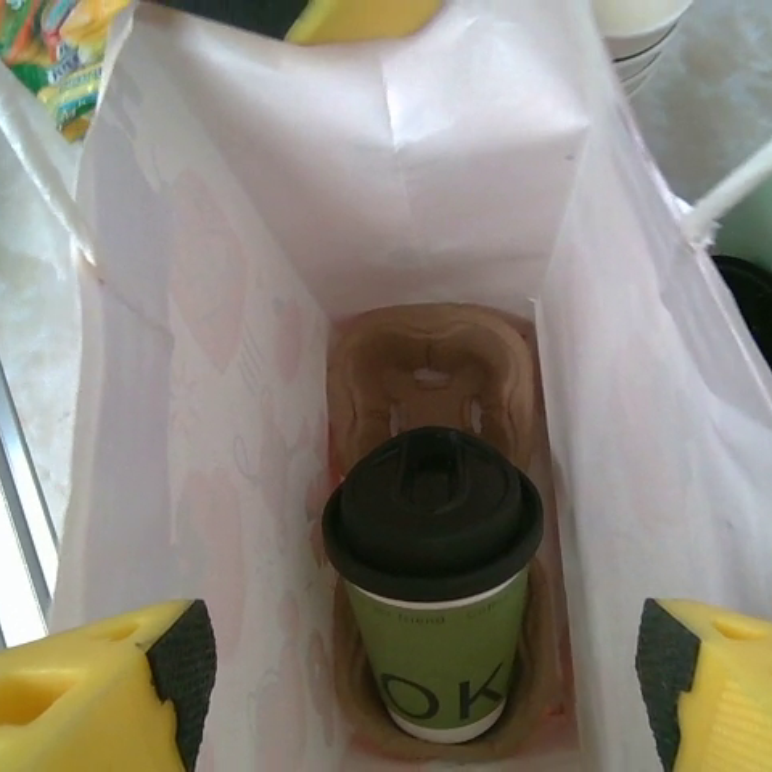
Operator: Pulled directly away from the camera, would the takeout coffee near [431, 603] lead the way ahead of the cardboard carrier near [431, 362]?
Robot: No.
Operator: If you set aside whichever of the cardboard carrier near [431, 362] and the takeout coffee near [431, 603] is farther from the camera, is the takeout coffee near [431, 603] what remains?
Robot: Yes.
